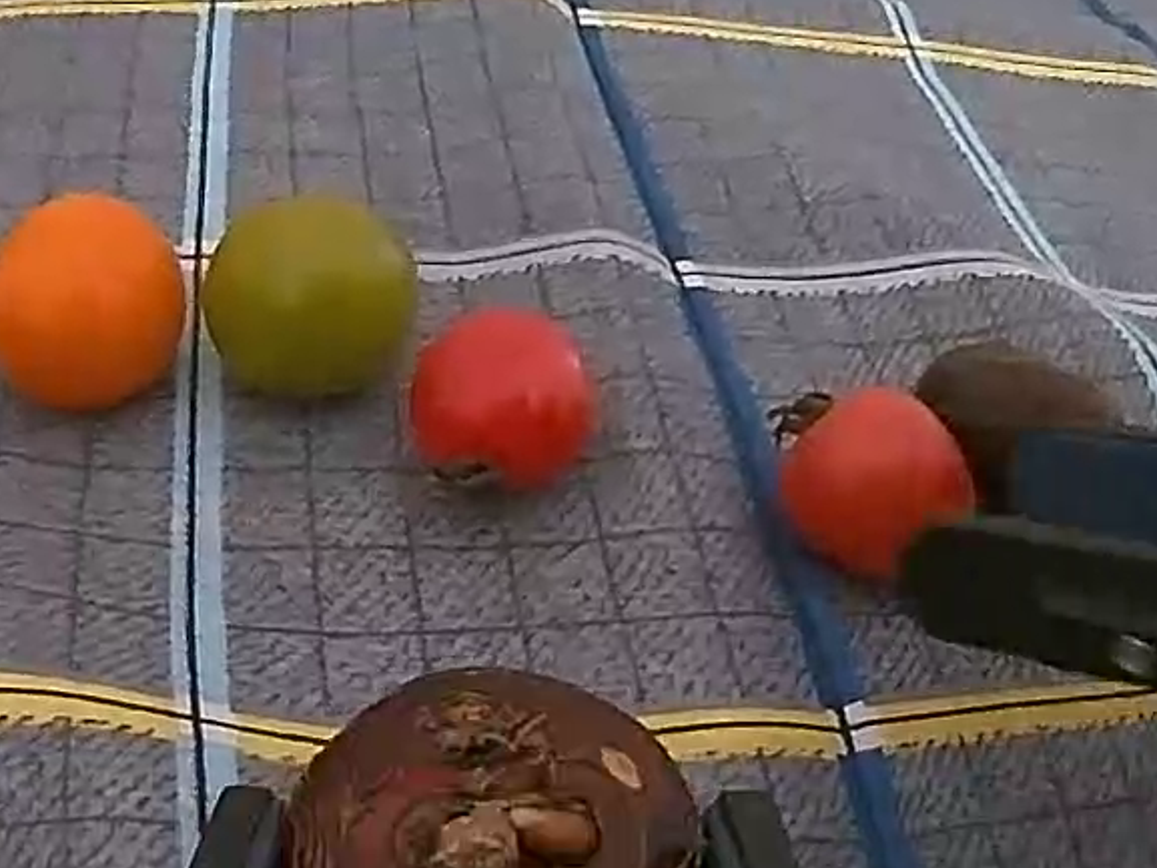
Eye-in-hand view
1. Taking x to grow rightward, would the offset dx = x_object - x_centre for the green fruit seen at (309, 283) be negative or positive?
negative
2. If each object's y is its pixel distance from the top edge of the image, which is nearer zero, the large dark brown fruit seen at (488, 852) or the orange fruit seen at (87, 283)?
the orange fruit
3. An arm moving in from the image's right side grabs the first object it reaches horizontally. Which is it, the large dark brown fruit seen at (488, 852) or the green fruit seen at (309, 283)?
the large dark brown fruit
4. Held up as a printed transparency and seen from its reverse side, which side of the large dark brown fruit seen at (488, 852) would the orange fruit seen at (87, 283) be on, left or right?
right
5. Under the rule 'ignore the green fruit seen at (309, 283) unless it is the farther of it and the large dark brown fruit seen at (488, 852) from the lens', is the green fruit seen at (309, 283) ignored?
no
